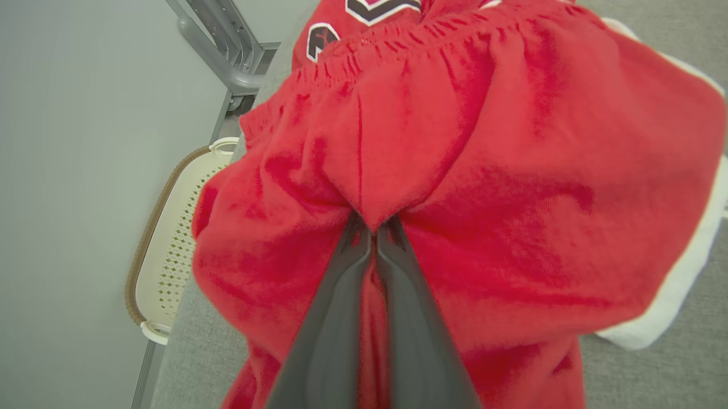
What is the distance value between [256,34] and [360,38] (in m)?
0.677

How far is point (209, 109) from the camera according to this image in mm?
580

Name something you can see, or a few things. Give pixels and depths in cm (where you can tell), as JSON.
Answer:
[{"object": "cream perforated basket", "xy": [171, 239], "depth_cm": 46.0}, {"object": "red fabric", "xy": [483, 170]}]

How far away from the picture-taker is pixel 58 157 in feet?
1.065

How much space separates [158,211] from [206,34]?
0.391m

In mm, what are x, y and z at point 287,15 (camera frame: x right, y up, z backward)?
(-169, 406, -616)

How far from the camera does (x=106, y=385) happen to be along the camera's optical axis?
0.373 m

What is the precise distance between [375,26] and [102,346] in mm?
532

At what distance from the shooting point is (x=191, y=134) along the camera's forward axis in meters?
0.533

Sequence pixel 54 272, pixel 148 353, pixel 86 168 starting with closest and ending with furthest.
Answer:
pixel 54 272 → pixel 86 168 → pixel 148 353

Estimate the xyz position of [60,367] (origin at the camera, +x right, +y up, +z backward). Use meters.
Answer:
(-0.378, -0.216, -0.320)

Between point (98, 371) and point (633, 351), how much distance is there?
57.3cm

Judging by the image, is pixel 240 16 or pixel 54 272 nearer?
pixel 54 272

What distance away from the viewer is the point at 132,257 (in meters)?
0.417

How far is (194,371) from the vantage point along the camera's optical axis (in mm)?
149

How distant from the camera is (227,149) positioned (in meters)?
0.502

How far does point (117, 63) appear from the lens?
0.391m

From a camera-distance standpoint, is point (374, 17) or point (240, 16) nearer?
point (374, 17)
